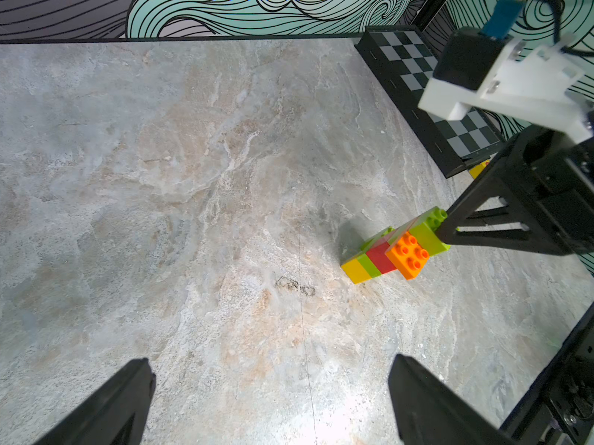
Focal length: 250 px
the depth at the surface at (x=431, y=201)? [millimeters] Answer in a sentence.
Seen from the camera, the surface at (x=431, y=201) lies at a depth of 496 millimeters.
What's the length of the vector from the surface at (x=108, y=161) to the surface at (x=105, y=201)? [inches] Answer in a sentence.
The estimated distance from the surface at (x=105, y=201) to the surface at (x=108, y=161) is 2.1 inches.
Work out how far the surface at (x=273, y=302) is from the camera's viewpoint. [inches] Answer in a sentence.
The camera sees the surface at (x=273, y=302) at a depth of 12.1 inches.
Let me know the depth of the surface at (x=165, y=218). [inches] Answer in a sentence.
Along the camera's viewing axis, the surface at (x=165, y=218) is 11.6 inches out.
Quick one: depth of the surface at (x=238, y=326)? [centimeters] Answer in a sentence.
The surface at (x=238, y=326) appears at a camera distance of 28.2 centimeters.
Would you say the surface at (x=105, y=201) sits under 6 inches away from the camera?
No.
